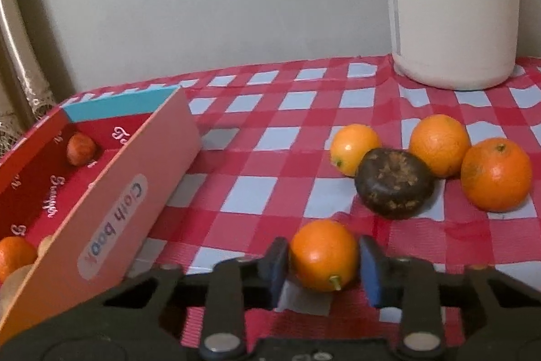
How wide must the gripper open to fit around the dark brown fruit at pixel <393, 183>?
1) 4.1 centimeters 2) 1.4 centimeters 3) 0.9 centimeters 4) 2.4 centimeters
1
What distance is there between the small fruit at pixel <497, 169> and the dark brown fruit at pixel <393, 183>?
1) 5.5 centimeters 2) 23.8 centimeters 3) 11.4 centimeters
1
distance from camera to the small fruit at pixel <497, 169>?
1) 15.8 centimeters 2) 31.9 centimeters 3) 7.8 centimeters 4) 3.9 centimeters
1
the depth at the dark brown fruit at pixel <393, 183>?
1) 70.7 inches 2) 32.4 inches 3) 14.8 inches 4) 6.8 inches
4
